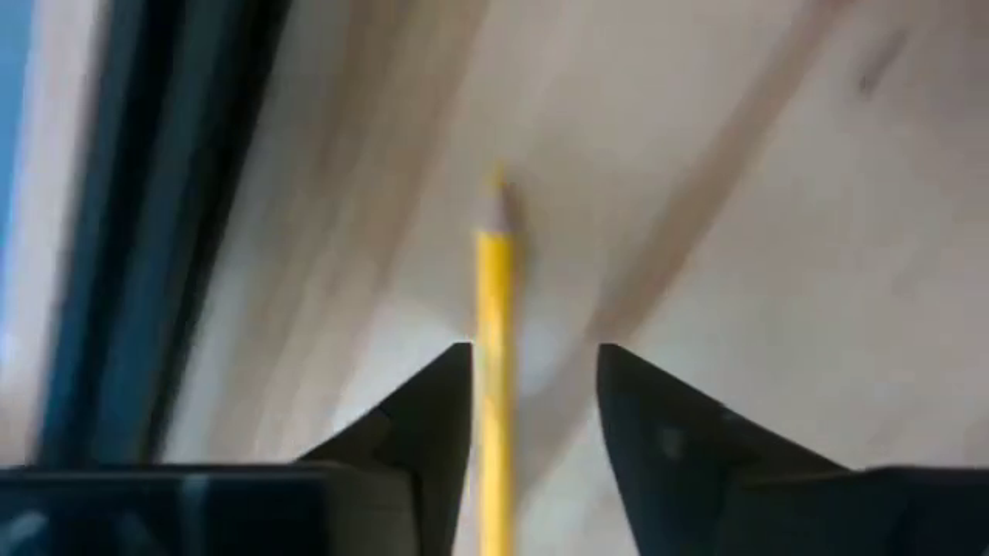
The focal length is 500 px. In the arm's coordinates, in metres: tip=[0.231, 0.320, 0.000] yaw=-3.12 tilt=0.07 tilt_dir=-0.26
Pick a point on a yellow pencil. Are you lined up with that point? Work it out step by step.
Yellow pencil: at (495, 294)
Going straight down, the gripper lands at: (543, 350)
Gap right in the image: about -0.011 m
Gap up in the image: about 0.015 m
Image right, in the arm's axes = (cos(yaw), sin(yaw)) = (cos(-3.12), sin(-3.12)) = (-1.000, -0.022)
Image up, in the arm's axes = (-sin(yaw), cos(yaw)) = (0.022, -1.000)
Move = gap right * image right + gap up * image up = -0.011 * (-1.000, -0.022) + 0.015 * (0.022, -1.000) = (0.011, -0.015) m
New position = tip + move = (0.231, 0.320) + (0.011, -0.015) = (0.242, 0.305) m
Distance to move = sqrt(0.011^2 + (-0.015)^2) = 0.019 m
Lined up (within 0.02 m)? 0.019 < 0.02, so yes
